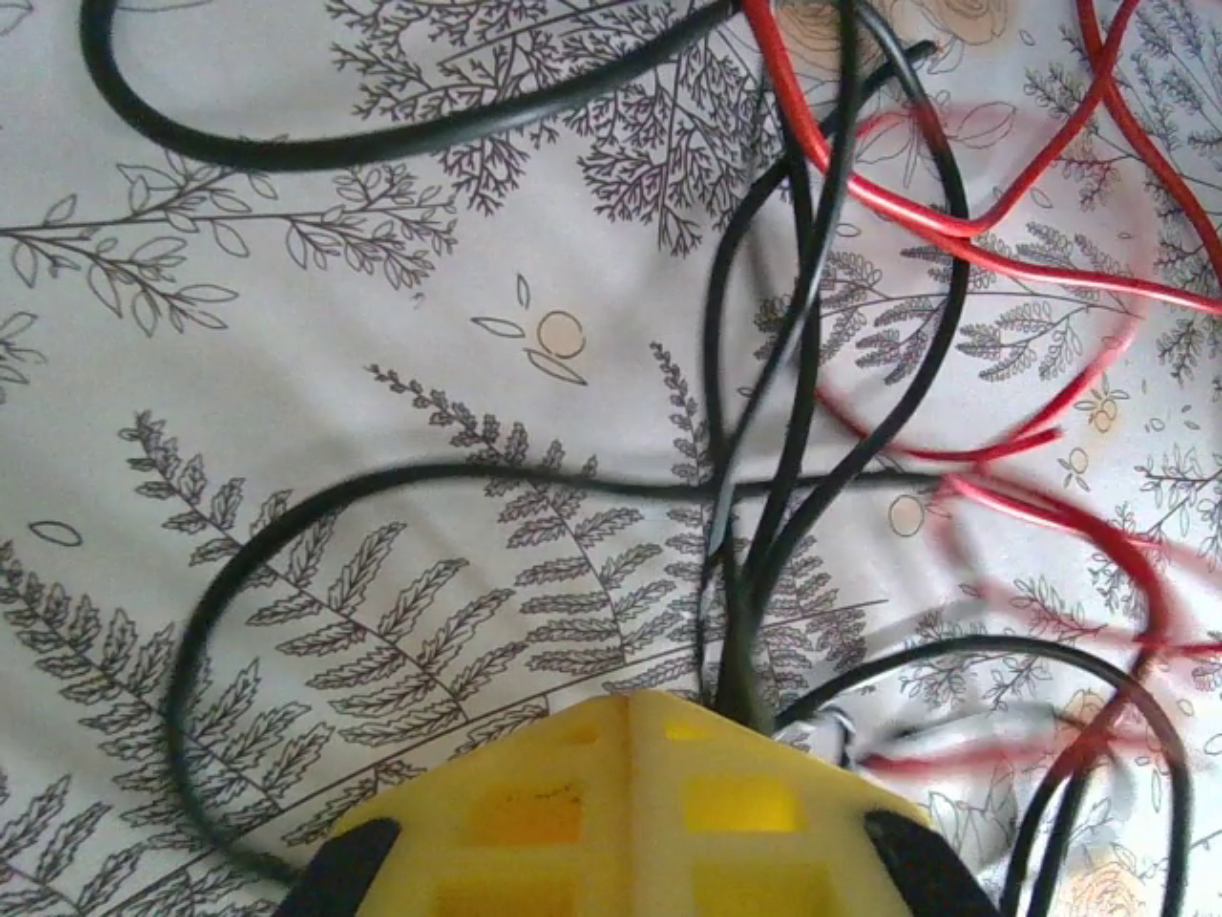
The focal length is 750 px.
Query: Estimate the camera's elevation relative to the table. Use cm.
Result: 10.4
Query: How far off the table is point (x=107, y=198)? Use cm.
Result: 0.0
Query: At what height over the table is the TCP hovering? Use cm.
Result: 1.7
